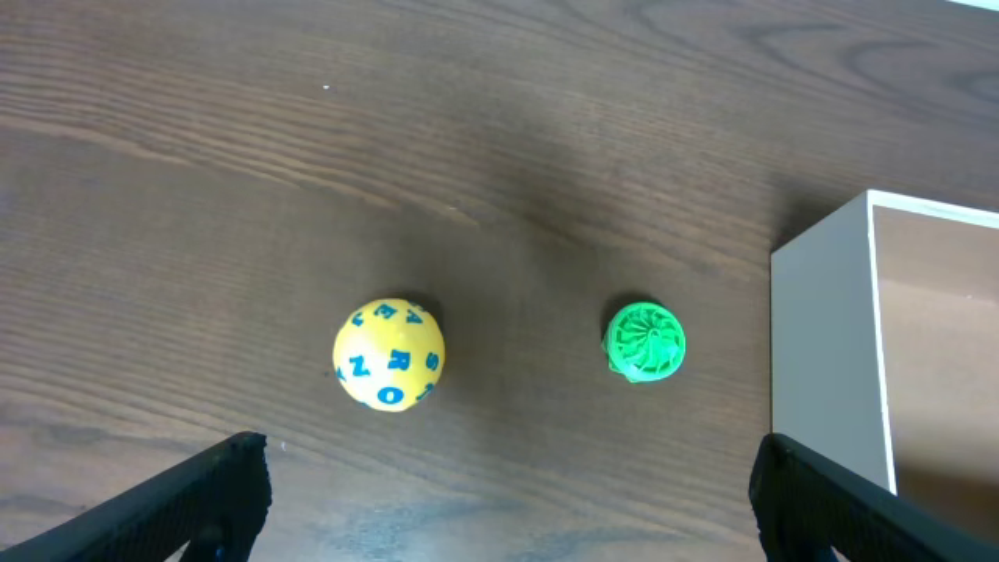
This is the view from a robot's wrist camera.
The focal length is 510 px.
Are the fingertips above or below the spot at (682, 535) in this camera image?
above

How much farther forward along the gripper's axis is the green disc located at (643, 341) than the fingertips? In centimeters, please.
20.6 centimeters

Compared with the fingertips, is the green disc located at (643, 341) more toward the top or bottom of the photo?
top

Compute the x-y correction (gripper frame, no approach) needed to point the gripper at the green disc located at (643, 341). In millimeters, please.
right 90 millimeters, down 106 millimeters

